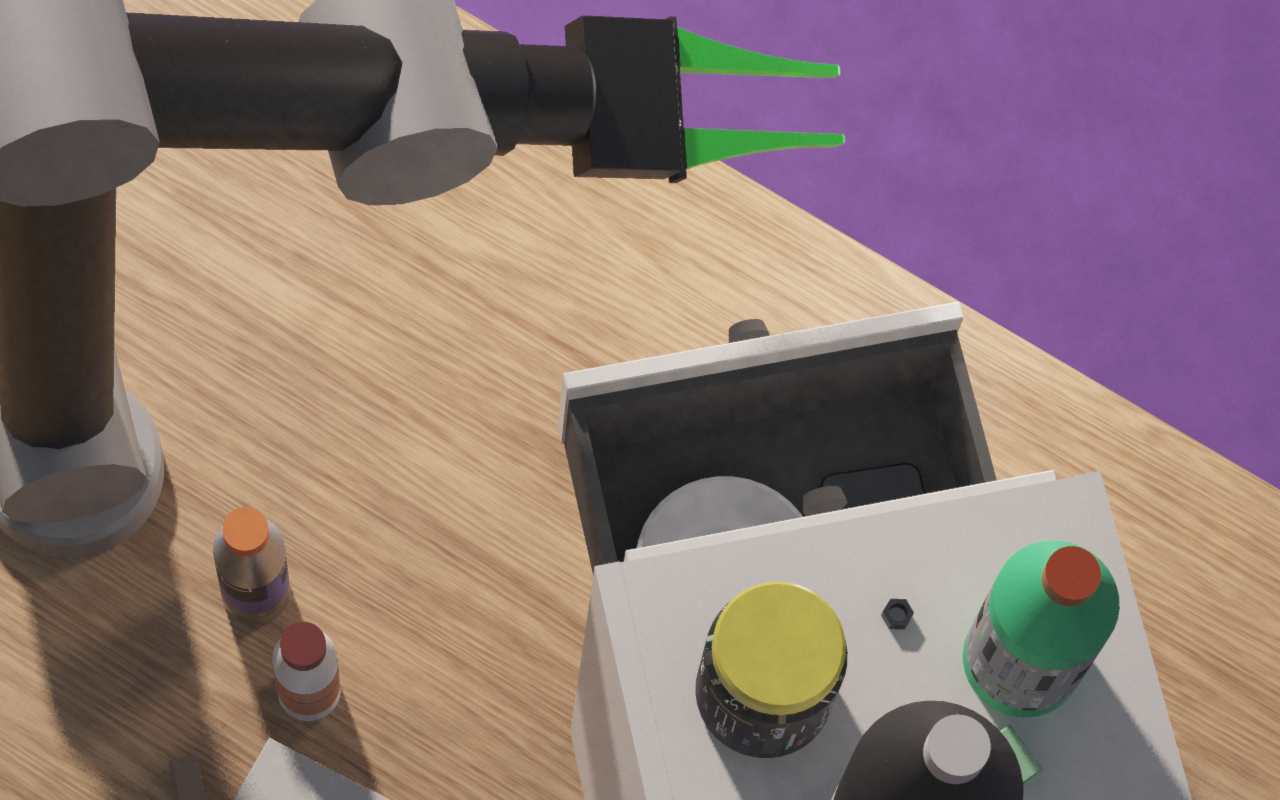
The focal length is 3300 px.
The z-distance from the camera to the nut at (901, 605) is 1.9 metres.
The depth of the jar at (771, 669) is 1.8 metres.
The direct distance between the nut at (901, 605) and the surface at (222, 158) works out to 0.7 metres.
